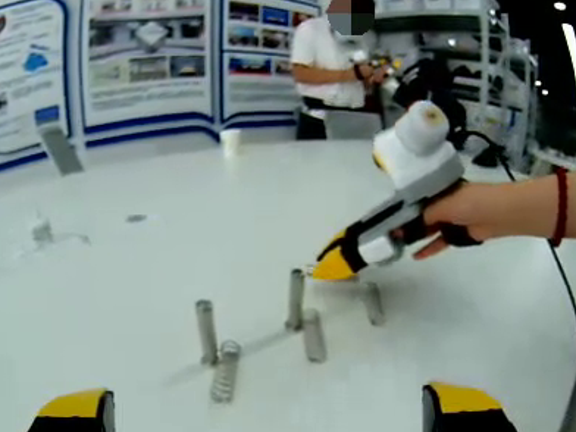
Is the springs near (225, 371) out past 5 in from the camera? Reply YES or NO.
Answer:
YES
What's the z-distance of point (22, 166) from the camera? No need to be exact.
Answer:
151 cm
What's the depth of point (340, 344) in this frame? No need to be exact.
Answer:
25 cm
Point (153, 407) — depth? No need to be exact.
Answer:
17 cm
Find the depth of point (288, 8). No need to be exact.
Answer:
226 cm
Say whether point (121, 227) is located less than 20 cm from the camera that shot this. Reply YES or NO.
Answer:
NO
